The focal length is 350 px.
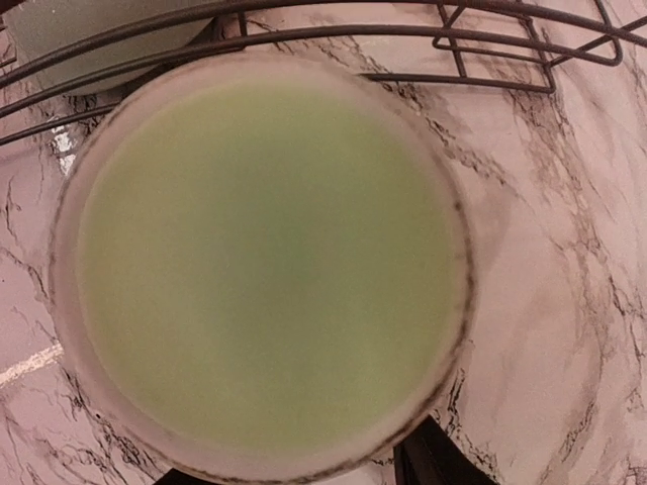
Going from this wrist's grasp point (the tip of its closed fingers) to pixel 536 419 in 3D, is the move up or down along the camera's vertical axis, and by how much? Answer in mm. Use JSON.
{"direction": "down", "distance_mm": 45}

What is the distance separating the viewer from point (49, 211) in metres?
0.135

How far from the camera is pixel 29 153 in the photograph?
0.135 metres

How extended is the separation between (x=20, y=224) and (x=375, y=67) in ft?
0.631

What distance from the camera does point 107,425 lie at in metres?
0.133

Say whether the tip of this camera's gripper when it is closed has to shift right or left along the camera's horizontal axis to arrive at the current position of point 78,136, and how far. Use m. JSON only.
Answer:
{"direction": "left", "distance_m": 0.117}

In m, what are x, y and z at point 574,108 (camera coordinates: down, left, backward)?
(-0.074, -0.147, -0.150)

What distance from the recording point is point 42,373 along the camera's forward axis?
5.18 inches

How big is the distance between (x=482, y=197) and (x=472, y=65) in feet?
0.224

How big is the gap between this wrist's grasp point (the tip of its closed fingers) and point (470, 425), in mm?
95

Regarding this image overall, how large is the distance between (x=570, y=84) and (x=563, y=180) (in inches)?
2.46

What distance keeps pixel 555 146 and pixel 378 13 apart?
0.372 ft

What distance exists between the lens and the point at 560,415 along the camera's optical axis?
14.4 centimetres

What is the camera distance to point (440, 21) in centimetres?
14.7

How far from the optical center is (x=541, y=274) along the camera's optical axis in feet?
0.476

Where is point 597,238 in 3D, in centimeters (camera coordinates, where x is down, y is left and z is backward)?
(-0.1, -15.5, -14.8)

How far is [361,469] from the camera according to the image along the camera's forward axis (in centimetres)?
13.8

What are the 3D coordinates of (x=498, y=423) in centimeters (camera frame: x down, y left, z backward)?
(9.3, -9.2, -14.2)

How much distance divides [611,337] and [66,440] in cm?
31.0

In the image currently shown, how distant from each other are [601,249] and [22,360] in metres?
0.319

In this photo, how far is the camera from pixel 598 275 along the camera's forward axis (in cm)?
14.7

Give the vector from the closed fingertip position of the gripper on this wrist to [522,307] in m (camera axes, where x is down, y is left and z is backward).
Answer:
(-0.019, -0.096, -0.050)
